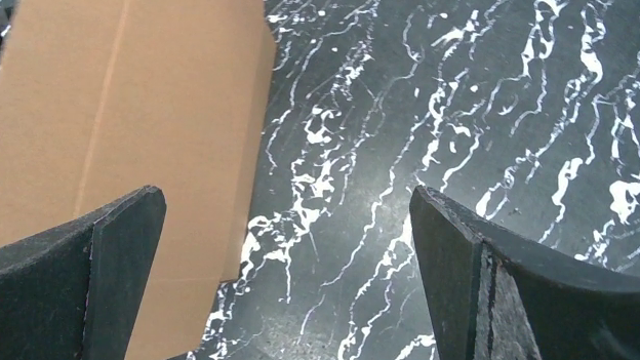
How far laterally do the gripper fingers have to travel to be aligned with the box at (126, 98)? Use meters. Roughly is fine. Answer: left: 0.10
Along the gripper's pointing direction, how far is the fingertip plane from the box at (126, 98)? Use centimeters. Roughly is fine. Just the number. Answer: 11
